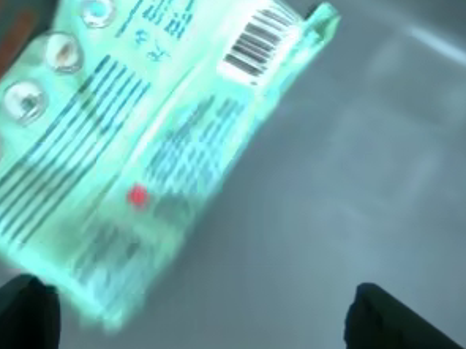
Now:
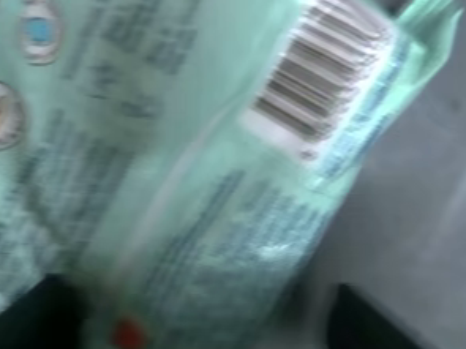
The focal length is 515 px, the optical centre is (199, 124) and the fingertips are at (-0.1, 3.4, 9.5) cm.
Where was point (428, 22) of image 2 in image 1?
[322, 23]
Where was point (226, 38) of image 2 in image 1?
[209, 20]
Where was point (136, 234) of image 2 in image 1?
[149, 129]
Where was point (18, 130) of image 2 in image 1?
[77, 63]
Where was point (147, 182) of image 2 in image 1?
[158, 98]
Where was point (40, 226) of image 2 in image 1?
[87, 120]
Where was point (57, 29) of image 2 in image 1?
[110, 8]
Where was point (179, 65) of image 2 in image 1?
[181, 33]
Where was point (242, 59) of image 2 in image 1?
[218, 32]
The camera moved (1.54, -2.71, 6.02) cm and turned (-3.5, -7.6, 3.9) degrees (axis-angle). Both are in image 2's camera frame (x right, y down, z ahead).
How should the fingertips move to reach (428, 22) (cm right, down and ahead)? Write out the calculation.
Same point in image 1: (322, 23)
Lens distortion: small
Without the rotation = (322, 23) rotated by (3.5, 7.6, -3.9) degrees = (391, -26)
Parallax in y = -26 - 22 = -48 px
Pixels from centre = -26 - 124 = -150 px
Depth = (focal length * move down - pixels from centre * move ahead) / parallax = (515 * (-2.71) - (-150) * 6.02) / (-48) = (-1395.65 - (-903)) / (-48) = -492.65 / (-48) = 10.3 cm
Right of the camera = (x - centre x) * depth / focal length = (428 - 199) * 10.3 / 515 = 4.6 cm
Down from the camera = (y - centre y) * depth / focal length = (22 - 124) * 10.3 / 515 = -2.0 cm
Offset = (right, down, depth) - fingertips = (4.6, -2.0, 10.3) - (-0.1, 3.4, 9.5) = (4.7, -5.4, 0.8) cm
Is that point where the fingertips would close? no
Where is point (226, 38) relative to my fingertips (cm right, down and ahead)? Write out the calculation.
Same point in image 1: (209, 20)
Lens distortion: small
Without the rotation = (209, 20) rotated by (3.5, 7.6, -3.9) degrees = (270, -17)
Parallax in y = -17 - 38 = -55 px
Pixels from centre = -17 - 124 = -141 px
Depth = (focal length * move down - pixels from centre * move ahead) / parallax = (515 * (-2.71) - (-141) * 6.02) / (-55) = (-1395.65 - (-848.82)) / (-55) = -546.83 / (-55) = 9.9 cm
Right of the camera = (x - centre x) * depth / focal length = (226 - 199) * 9.9 / 515 = 0.5 cm
Down from the camera = (y - centre y) * depth / focal length = (38 - 124) * 9.9 / 515 = -1.7 cm
Offset = (right, down, depth) - fingertips = (0.5, -1.7, 9.9) - (-0.1, 3.4, 9.5) = (0.6, -5.1, 0.4) cm
Is that point where the fingertips would close? no
